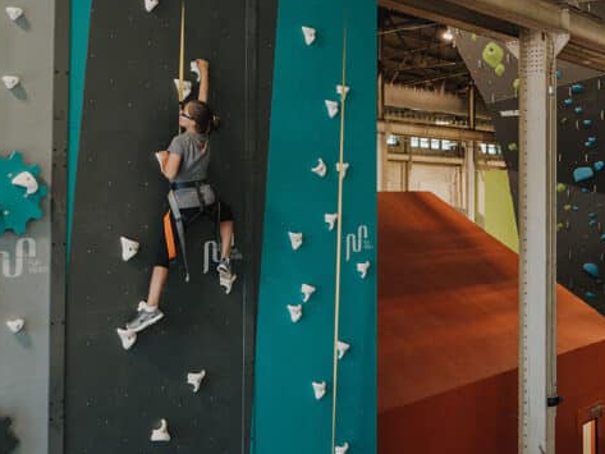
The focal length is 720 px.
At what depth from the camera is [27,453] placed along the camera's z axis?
2.72 meters

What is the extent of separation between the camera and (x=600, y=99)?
10.2 m

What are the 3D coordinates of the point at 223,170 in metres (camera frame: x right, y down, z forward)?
(-0.36, -0.26, 3.30)

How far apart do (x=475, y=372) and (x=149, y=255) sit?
11.3ft

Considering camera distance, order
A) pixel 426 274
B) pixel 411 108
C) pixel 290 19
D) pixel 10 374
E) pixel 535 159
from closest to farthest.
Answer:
1. pixel 10 374
2. pixel 290 19
3. pixel 535 159
4. pixel 426 274
5. pixel 411 108

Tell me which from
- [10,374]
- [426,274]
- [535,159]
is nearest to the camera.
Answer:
[10,374]

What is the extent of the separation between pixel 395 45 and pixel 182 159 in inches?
637

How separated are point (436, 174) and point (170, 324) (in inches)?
834

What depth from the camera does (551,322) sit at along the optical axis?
5.62 meters

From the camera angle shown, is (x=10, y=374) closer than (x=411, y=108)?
Yes

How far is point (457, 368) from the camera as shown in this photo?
5.61 meters

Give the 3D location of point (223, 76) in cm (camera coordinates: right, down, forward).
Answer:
(-36, -69, 328)

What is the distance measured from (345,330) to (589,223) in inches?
323

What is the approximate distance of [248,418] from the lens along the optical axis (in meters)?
3.46

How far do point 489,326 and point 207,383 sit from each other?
149 inches

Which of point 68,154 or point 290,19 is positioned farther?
point 290,19

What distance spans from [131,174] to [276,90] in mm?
929

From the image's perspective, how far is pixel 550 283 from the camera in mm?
5643

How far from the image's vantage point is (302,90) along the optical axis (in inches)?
143

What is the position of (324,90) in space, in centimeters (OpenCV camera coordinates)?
(11, -72, 374)

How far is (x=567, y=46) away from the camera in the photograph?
20.1ft

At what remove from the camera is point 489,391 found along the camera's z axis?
5676mm

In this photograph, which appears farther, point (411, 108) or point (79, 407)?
point (411, 108)
